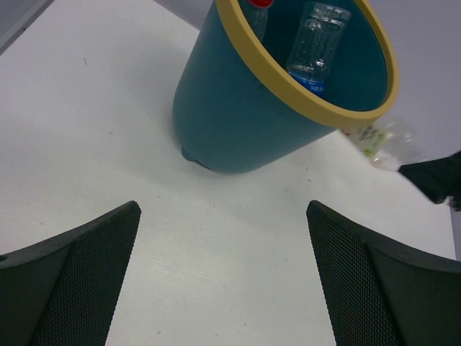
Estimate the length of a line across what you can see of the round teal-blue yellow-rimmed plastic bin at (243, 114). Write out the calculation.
Real size ≈ 28.6 cm
Edge pixels: (178, 86), (397, 86)
Size in pixels = 397 - 178 = 219 px
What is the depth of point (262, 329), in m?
0.446
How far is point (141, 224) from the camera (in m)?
0.412
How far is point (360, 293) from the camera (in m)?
0.079
